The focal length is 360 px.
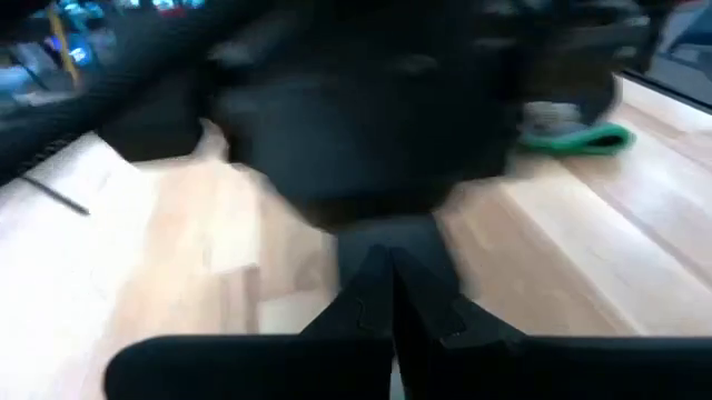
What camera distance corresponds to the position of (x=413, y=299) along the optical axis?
74mm

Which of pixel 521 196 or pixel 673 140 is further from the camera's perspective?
pixel 673 140

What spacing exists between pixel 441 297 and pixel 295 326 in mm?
135

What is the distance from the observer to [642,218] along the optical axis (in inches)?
8.32

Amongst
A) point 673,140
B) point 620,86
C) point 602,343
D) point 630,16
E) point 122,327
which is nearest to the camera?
point 602,343

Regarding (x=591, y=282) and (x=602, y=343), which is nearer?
(x=602, y=343)

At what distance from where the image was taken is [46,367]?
0.626 feet

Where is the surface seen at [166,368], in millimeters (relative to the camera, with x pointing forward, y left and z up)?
(35, 19, -16)

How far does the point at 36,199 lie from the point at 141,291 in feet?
0.67

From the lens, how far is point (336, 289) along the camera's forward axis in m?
0.20

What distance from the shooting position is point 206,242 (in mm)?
250

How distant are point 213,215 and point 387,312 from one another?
238 mm

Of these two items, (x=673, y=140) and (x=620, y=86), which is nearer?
(x=673, y=140)

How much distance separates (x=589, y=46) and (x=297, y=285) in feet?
0.57

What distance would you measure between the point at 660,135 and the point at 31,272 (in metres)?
0.47

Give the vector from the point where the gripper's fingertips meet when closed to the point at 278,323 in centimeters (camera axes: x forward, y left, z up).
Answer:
(8.2, 5.3, -4.5)

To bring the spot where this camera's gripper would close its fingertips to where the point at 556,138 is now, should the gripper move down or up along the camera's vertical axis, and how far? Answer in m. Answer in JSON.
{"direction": "up", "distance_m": 0.067}

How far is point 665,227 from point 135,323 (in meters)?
0.31

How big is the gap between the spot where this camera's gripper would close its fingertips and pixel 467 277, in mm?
103

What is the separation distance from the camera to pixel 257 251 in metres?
0.24

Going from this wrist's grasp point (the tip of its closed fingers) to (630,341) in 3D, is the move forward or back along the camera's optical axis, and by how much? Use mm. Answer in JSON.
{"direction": "back", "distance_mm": 73}

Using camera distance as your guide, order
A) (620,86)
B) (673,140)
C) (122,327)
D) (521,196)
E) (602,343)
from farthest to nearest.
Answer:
(620,86), (673,140), (521,196), (122,327), (602,343)

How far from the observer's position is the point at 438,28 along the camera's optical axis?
6.5cm

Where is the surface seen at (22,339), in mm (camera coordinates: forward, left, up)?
(207, 195, -79)

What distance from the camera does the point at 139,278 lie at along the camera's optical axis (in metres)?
0.23

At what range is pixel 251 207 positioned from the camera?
0.901ft

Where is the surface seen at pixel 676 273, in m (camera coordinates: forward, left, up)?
(0.181, -0.161, -0.036)
